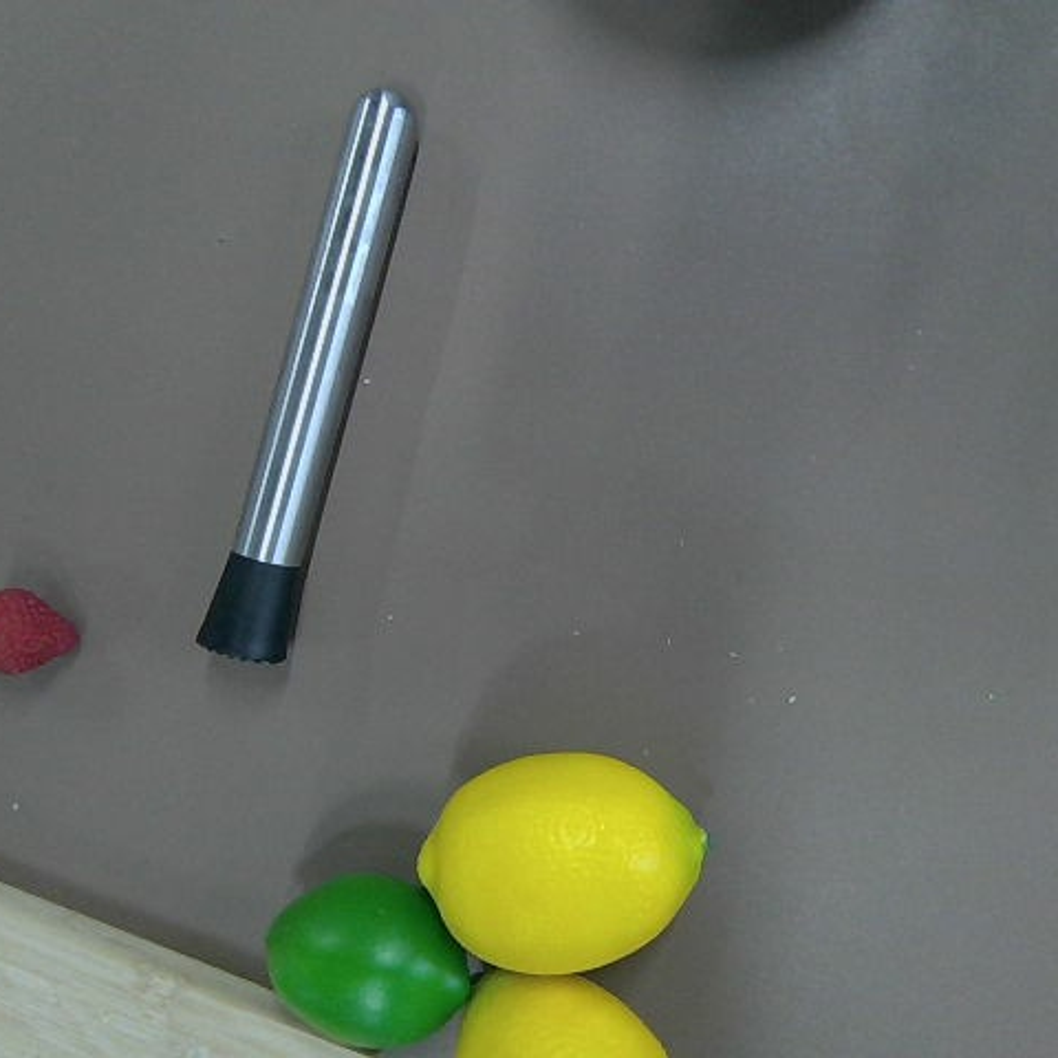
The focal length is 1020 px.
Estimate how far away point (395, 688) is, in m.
0.37
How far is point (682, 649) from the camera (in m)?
0.36
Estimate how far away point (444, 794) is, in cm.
37.0
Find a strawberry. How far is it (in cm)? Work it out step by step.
Pixel: (16, 633)
Endpoints: (23, 589), (23, 671)
Size in the image = 671 - 589 = 82 px
Actual size ~ 3.0 cm
Distance from the camera = focal length * actual size / size in the image = 1020 * 3.0 / 82 = 37.3 cm
